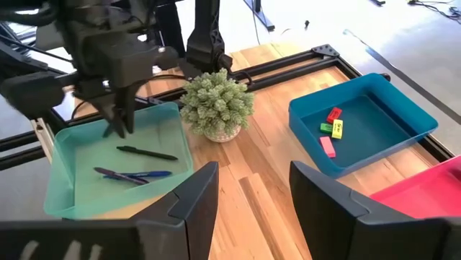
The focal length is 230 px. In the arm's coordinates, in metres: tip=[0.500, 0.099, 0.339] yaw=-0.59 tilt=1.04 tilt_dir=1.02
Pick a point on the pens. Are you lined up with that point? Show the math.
Pens: pixel (133, 175)
Spot straight below the gripper: below the image
Offset right in the image ≈ -0.240 m
Offset up in the image ≈ 0.177 m
Image right, in the arm's axes = (cos(yaw), sin(yaw)) = (cos(-0.59), sin(-0.59)) = (0.831, -0.556)
Image up, in the arm's axes = (-sin(yaw), cos(yaw)) = (0.556, 0.831)
Move = offset right × image right + offset up × image up = -0.240 × (0.831, -0.556) + 0.177 × (0.556, 0.831) = (-0.101, 0.281) m
Target = tip + move = (0.500, 0.099) + (-0.101, 0.281) = (0.399, 0.380) m
Length of the move = √((-0.101)² + 0.281²) = 0.299 m
Lined up (within 0.02 m)? 0.299 ≥ 0.02, so no
